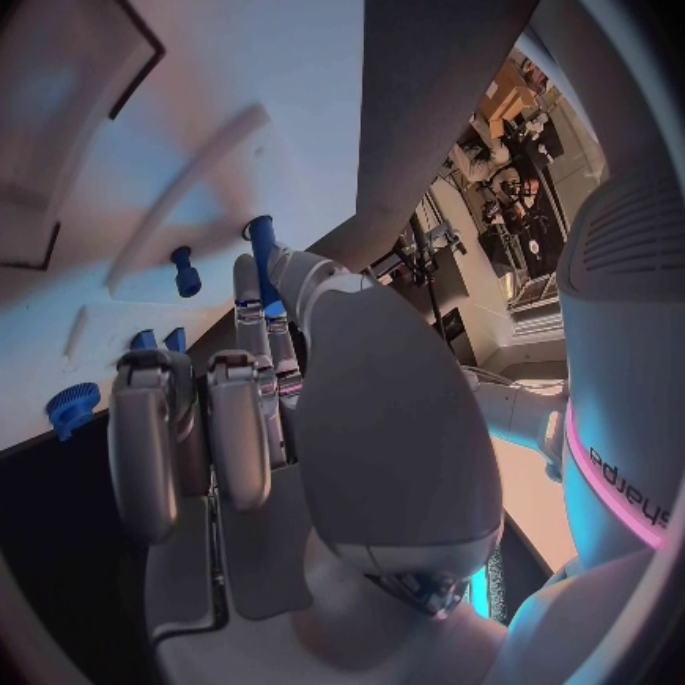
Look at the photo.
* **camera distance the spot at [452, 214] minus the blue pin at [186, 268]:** 2678 mm
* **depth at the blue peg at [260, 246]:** 122 mm
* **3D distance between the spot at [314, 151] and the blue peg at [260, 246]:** 57 mm
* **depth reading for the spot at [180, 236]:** 79 mm
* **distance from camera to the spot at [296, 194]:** 124 mm
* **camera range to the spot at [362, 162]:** 146 mm
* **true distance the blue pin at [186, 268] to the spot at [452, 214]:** 3537 mm
